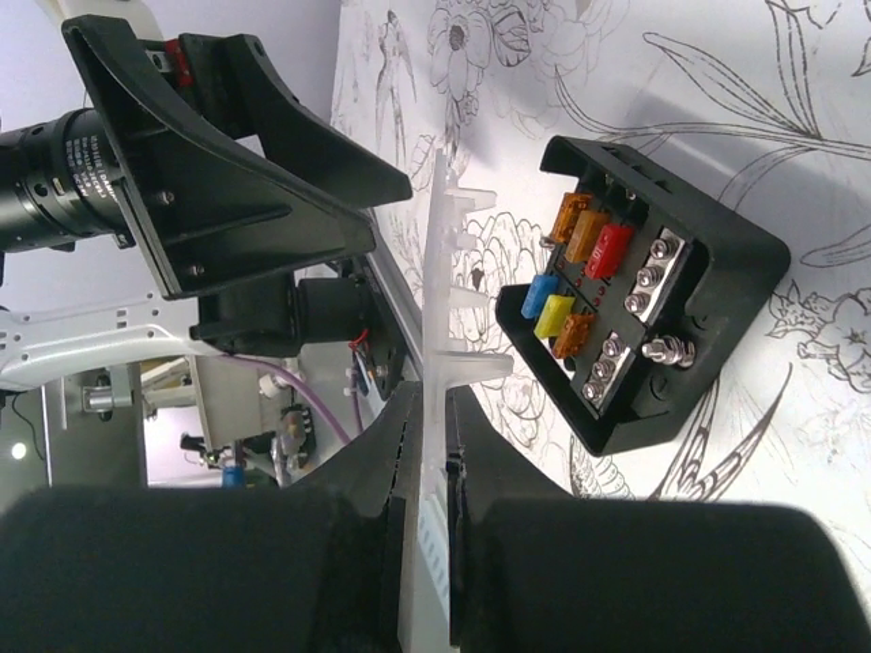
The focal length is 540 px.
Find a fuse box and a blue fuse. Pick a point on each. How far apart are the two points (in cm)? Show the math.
Fuse box: pixel (658, 278), depth ≈ 16.2 cm
Blue fuse: pixel (542, 286), depth ≈ 21.1 cm
Offset in the image plane ≈ 2.6 cm
Depth offset = 21.1 − 16.2 = 4.9 cm
Distance = √(offset in the image plane² + depth offset²) = √(2.6² + 4.9²) = 5.5 cm
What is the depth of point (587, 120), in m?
0.229
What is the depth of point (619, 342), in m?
0.179
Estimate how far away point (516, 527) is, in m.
0.033
